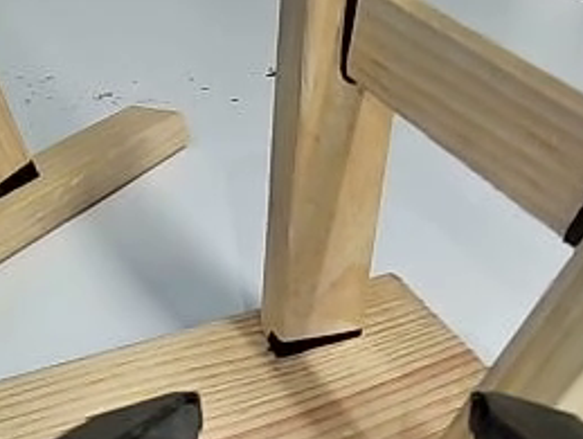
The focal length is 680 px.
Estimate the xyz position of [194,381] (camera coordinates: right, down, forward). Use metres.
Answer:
(-0.031, 0.051, 0.216)

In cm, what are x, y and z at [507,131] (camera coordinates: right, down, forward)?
(4.6, -1.8, 15.0)

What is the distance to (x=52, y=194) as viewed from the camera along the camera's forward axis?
33.4cm

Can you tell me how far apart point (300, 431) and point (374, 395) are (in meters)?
0.028

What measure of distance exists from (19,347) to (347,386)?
5.13 inches

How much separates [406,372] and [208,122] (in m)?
0.250

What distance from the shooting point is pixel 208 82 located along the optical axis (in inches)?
18.79

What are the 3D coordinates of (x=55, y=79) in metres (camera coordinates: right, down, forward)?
(-0.145, -0.082, 0.474)

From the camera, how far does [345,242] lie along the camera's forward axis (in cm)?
22.2

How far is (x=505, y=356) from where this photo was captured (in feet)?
0.440

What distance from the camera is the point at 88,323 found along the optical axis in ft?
0.909

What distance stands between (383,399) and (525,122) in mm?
101

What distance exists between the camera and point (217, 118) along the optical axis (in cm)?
43.7

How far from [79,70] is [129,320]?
255 mm

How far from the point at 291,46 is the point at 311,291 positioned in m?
0.073

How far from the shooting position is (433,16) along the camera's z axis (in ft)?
0.570

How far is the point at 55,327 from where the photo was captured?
0.905 ft

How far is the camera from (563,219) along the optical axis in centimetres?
13.6
